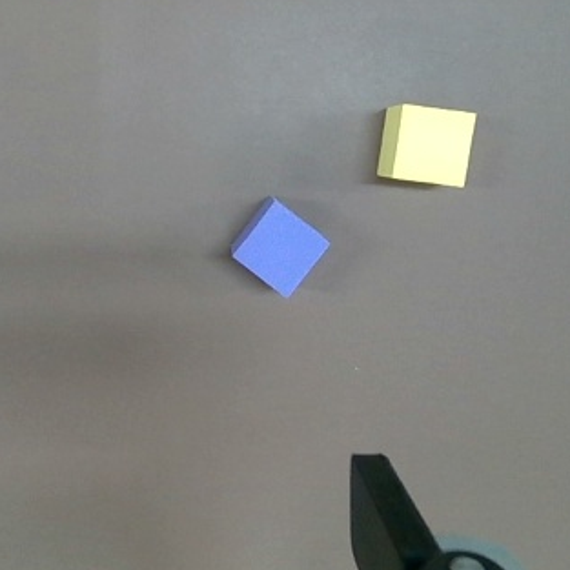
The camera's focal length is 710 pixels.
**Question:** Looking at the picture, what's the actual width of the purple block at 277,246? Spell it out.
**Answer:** Seven centimetres.

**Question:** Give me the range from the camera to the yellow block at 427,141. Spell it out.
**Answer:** Fifty-eight centimetres.

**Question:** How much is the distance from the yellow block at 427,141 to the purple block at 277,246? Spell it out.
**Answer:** Fifteen centimetres.

